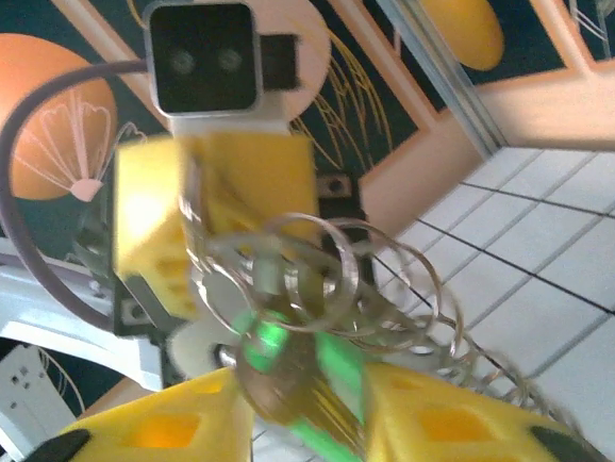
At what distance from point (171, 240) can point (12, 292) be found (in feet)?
0.893

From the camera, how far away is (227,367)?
3.39 inches

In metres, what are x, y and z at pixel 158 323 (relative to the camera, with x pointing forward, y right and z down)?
(0.116, -0.042, 0.026)

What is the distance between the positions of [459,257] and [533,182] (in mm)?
153

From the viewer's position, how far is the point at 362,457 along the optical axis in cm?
8.9

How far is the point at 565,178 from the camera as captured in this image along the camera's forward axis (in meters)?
0.557

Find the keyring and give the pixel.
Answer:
(319, 278)

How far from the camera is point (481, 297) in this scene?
0.488m

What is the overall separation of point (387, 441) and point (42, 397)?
0.445 meters

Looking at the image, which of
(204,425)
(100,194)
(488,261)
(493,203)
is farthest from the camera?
(493,203)

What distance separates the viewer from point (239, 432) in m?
0.080

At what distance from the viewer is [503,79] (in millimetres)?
657

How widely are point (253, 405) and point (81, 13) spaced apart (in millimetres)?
765

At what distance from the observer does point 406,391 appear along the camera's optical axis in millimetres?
76

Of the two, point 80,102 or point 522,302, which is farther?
point 80,102

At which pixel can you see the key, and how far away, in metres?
[330, 401], 0.086 metres

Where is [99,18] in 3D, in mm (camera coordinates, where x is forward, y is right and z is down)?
(657, -332, -339)

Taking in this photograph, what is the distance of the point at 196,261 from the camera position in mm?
86

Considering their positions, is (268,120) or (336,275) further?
(268,120)
